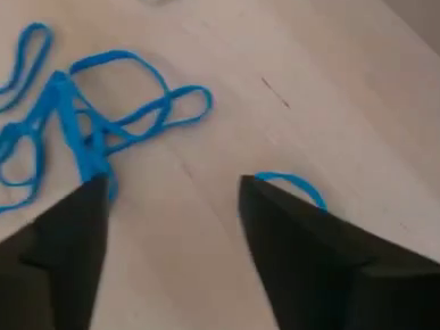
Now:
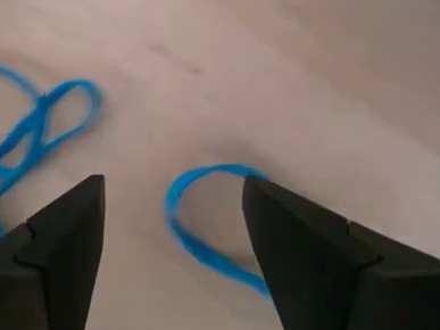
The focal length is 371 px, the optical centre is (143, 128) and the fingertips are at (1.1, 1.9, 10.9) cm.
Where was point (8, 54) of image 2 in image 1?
[151, 54]
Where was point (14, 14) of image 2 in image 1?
[163, 27]
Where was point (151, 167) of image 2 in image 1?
[236, 162]
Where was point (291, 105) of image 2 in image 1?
[353, 147]
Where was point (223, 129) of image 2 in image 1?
[296, 150]
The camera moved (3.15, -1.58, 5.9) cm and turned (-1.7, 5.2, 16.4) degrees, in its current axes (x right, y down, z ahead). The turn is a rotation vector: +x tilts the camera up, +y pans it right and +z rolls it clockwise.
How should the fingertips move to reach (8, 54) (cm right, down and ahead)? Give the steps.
Same point in image 1: (151, 54)
Lens distortion: small
Corrected for the turn = (151, 54) rotated by (1.7, -5.2, -16.4) degrees = (95, 48)
Parallax in x = 95 − 8 = 87 px
Pixels from centre = 95 − 143 = -48 px
Depth = (focal length × move right − pixels from centre × move ahead) ÷ parallax = (371 × 3.15 − (-48) × 5.9) ÷ 87 = (1168.65 − (-283.2)) ÷ 87 = 1451.85 ÷ 87 = 16.7 cm
Right of the camera = (x − centre x) × depth ÷ focal length = (8 − 143) × 16.7 ÷ 371 = -6.1 cm
Down from the camera = (y − centre y) × depth ÷ focal length = (54 − 128) × 16.7 ÷ 371 = -3.3 cm
Offset = (right, down, depth) − fingertips = (-6.1, -3.3, 16.7) − (1.1, 1.9, 10.9) = (-7.2, -5.2, 5.8) cm
Is that point where the fingertips would close? no
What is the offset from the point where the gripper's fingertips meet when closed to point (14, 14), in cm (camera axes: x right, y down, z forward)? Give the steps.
Same point in image 1: (163, 27)
Lens distortion: small
Corrected for the turn = (163, 27) rotated by (1.7, -5.2, -16.4) degrees = (99, 18)
Parallax in x = 99 − 14 = 85 px
Pixels from centre = 99 − 143 = -44 px
Depth = (focal length × move right − pixels from centre × move ahead) ÷ parallax = (371 × 3.15 − (-44) × 5.9) ÷ 85 = (1168.65 − (-259.6)) ÷ 85 = 1428.25 ÷ 85 = 16.8 cm
Right of the camera = (x − centre x) × depth ÷ focal length = (14 − 143) × 16.8 ÷ 371 = -5.8 cm
Down from the camera = (y − centre y) × depth ÷ focal length = (14 − 128) × 16.8 ÷ 371 = -5.2 cm
Offset = (right, down, depth) − fingertips = (-5.8, -5.2, 16.8) − (1.1, 1.9, 10.9) = (-6.9, -7.1, 5.9) cm
Is that point where the fingertips would close? no
